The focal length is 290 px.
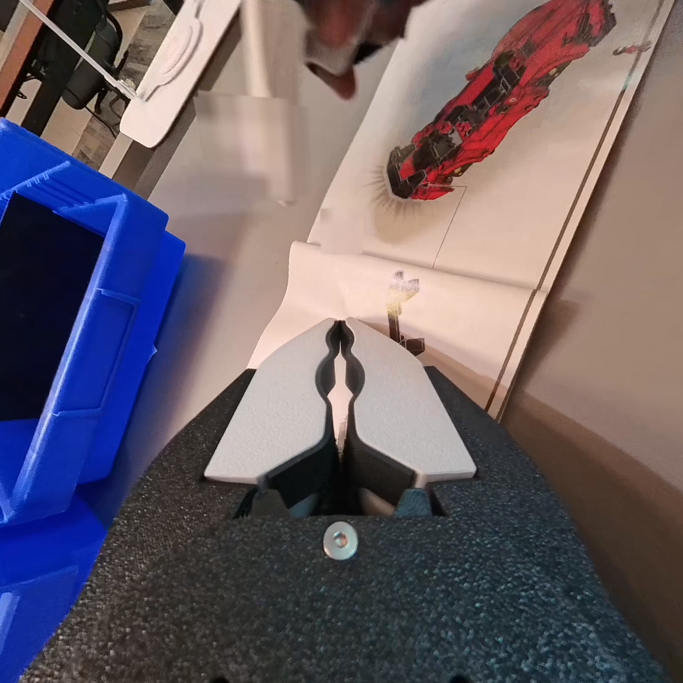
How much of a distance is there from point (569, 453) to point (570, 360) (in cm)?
3.2

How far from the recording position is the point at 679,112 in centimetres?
10.3

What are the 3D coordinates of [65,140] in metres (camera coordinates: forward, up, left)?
(2.989, 2.098, 2.877)

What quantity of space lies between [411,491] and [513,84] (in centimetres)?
18.3

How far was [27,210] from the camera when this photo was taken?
0.238 m

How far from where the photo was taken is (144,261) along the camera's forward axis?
18.9 cm

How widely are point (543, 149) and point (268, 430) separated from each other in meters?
0.156

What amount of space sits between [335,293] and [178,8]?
6.549 ft

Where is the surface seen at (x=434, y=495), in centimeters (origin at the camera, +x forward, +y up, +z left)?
(6.0, -3.2, -2.0)

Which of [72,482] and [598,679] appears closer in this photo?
[598,679]

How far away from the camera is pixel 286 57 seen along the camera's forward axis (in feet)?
0.281

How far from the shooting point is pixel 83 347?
17.1 cm

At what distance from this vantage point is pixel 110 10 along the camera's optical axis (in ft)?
10.726

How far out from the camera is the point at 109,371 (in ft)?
0.605

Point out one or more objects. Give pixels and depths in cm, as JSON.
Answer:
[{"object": "open instruction booklet", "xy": [499, 229], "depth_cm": 12.4}, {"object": "red car model", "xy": [491, 122], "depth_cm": 13.6}, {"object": "blue plastic bin", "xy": [74, 295], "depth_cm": 27.4}]

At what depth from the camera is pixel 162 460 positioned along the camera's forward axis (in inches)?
2.67

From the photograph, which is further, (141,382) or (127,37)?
(127,37)

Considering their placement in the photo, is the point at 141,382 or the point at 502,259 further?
the point at 141,382
